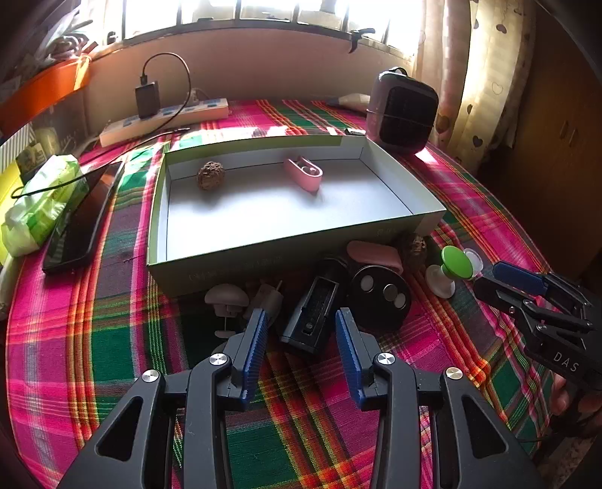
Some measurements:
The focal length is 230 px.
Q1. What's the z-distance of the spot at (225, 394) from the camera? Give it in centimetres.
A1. 6.4 centimetres

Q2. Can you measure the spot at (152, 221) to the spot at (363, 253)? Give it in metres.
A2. 0.144 metres

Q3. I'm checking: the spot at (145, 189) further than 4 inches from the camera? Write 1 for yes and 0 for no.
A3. 1

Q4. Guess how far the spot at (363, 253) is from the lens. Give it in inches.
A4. 6.0 inches

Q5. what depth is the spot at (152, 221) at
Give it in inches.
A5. 5.2 inches

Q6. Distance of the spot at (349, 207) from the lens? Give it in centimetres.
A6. 21.7 centimetres

